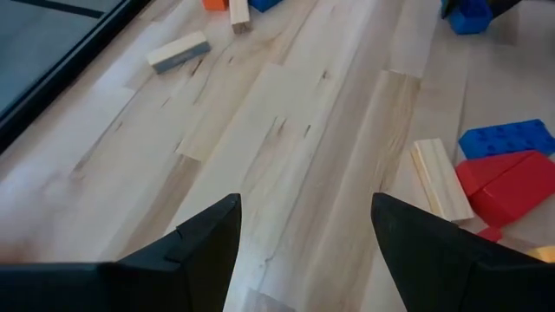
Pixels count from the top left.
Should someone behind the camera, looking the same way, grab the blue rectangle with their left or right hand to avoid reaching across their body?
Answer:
Right
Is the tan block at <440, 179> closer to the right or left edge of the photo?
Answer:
Right
